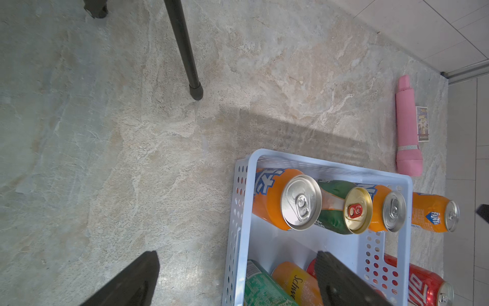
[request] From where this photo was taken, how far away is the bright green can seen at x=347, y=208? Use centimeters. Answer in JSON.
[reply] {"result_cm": 20.2}
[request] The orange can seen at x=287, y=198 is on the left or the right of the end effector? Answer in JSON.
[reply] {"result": "right"}
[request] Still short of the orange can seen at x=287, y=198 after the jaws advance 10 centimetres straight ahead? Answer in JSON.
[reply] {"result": false}
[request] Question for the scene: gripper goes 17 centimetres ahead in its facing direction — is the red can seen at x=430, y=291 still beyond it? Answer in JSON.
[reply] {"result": false}
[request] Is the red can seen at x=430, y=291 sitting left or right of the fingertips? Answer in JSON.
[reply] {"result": "right"}
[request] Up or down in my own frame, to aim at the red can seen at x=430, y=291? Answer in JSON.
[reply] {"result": "down"}
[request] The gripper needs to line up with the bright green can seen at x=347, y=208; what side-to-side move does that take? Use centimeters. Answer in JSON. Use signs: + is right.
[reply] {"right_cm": 13.0}
